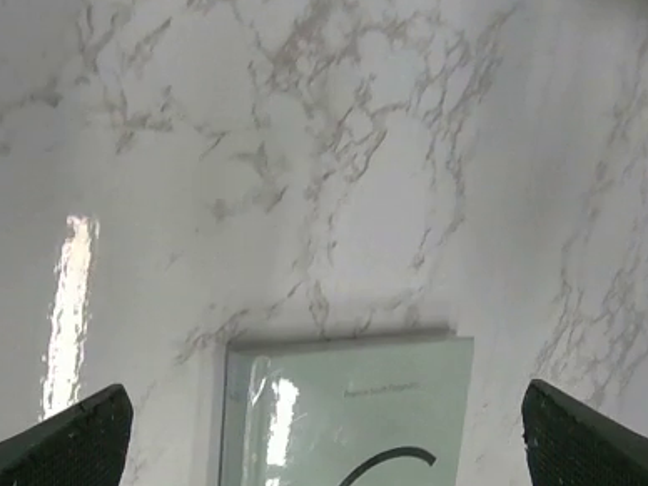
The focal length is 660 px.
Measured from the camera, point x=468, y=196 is 372 mm away.
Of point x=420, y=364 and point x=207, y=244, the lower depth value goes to point x=207, y=244.
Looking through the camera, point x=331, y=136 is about 307 mm away.
